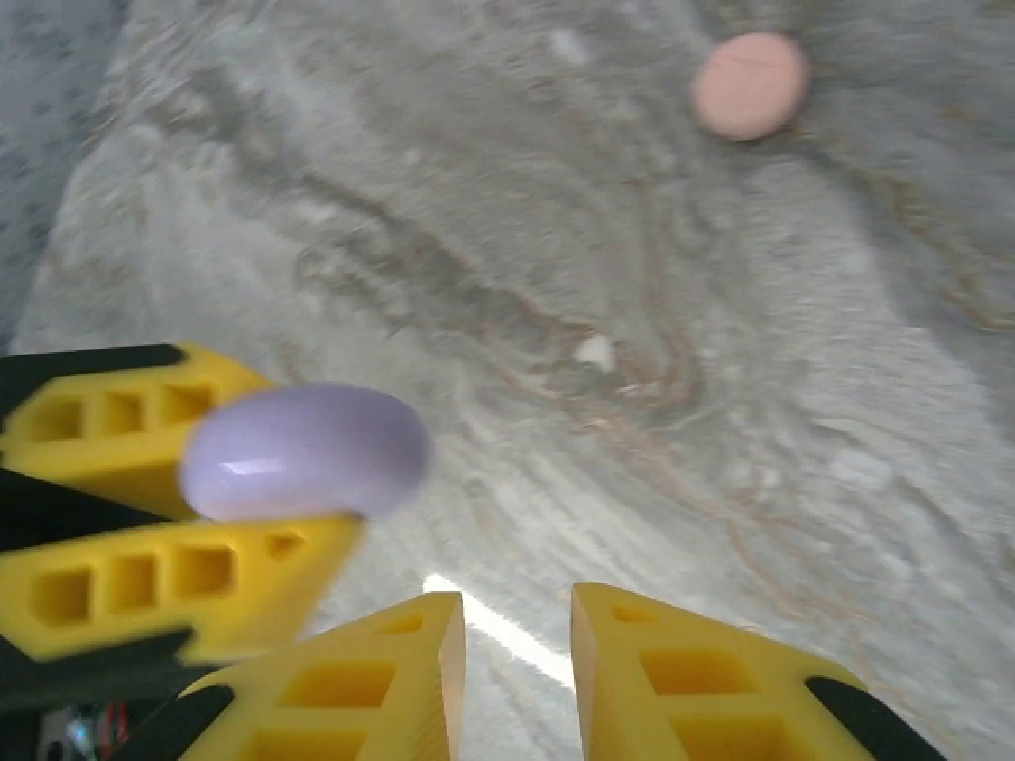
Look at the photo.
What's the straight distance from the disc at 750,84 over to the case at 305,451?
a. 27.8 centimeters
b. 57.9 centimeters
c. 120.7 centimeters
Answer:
a.
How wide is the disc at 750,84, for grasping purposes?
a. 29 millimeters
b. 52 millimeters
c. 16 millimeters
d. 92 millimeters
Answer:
b.
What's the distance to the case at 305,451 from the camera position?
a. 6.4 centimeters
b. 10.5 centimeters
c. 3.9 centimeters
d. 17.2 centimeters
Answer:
b.
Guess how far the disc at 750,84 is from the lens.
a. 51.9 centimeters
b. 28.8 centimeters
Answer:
b.
